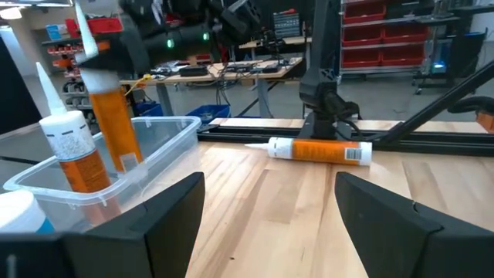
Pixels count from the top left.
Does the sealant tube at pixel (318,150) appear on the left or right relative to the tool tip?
right

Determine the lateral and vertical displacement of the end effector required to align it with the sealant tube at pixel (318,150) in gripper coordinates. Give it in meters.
right 0.137 m / down 0.146 m

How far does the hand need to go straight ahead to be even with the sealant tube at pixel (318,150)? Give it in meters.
roughly 0.399 m

